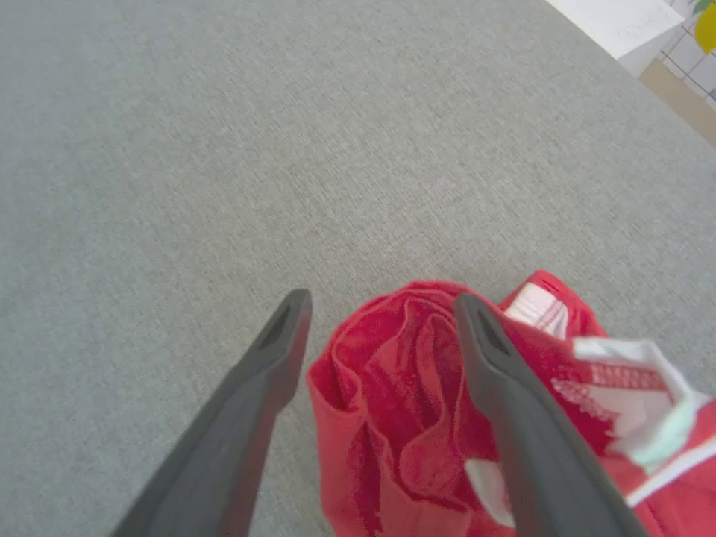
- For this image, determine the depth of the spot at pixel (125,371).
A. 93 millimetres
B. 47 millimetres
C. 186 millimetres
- C
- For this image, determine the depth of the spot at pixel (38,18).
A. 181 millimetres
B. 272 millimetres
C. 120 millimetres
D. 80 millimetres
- B
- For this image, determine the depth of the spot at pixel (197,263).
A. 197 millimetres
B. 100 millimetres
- A
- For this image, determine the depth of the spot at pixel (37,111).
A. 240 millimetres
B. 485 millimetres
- A
